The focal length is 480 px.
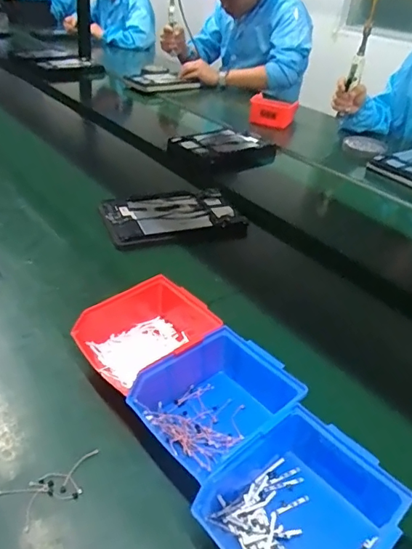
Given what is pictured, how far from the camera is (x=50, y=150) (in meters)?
1.48

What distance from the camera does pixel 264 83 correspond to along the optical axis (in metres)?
1.72

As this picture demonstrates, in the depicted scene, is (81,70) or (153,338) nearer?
(153,338)

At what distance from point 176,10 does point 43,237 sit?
1249 millimetres

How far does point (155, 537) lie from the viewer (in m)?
0.42

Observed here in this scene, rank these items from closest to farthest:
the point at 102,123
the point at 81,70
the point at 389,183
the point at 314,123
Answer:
the point at 389,183
the point at 102,123
the point at 314,123
the point at 81,70

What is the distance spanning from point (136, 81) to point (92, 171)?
373 millimetres

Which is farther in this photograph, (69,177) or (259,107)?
(259,107)

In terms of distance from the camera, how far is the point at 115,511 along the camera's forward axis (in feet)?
1.42

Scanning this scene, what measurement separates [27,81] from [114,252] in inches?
62.27

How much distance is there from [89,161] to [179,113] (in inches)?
16.76

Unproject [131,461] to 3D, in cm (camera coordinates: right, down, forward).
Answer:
(-7.3, 18.0, 46.9)

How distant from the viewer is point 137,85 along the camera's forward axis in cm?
167.5

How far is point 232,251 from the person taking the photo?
34.31 inches

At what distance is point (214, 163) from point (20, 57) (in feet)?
5.55

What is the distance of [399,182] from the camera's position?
110.2 centimetres

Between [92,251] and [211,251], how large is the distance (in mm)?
220

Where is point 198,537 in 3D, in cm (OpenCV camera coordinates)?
(-0.7, 22.3, 41.9)

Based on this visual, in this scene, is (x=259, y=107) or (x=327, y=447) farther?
(x=259, y=107)

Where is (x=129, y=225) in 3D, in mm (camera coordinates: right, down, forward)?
(-136, -89, 842)

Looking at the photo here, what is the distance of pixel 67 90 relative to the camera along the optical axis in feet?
6.56

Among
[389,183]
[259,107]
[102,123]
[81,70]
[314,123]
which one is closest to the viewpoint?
[389,183]

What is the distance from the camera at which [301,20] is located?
5.153 ft
